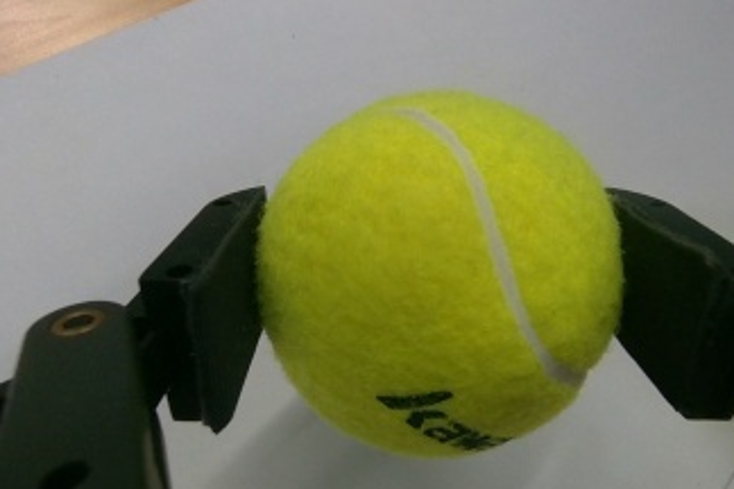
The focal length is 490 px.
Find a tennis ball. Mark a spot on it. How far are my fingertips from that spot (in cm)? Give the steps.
Where the fingertips would meet: at (422, 243), depth: about 10.8 cm
Tennis ball: at (438, 254), depth: about 5.8 cm
Forward = object depth - fingertip depth = 5.8 - 10.8 = -5.0 cm
Right of the fingertips: about 0.0 cm
Down from the fingertips: about 0.3 cm
Total distance = sqrt(forward^2 + right^2 + down^2) = sqrt((-5.0)^2 + 0.0^2 + 0.3^2) = 5.0 cm
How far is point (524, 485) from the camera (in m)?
0.15
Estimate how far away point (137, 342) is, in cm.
7.1
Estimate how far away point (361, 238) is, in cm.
6.0
